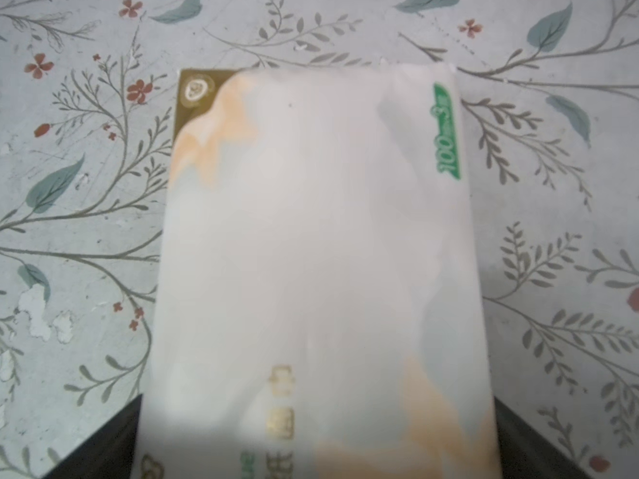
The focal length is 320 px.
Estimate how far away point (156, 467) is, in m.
0.073
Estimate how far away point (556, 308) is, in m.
0.132
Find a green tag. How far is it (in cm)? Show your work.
Position in the image: (442, 110)
Edges: (438, 84), (449, 173)
Apparent span = √((449 - 438)² + (173 - 84)²) = 90 px
Physical span ≈ 2.5 cm
Depth = focal length · physical span / apparent span = 320 · 2.5 / 90 = 8.9 cm
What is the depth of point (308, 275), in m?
0.082
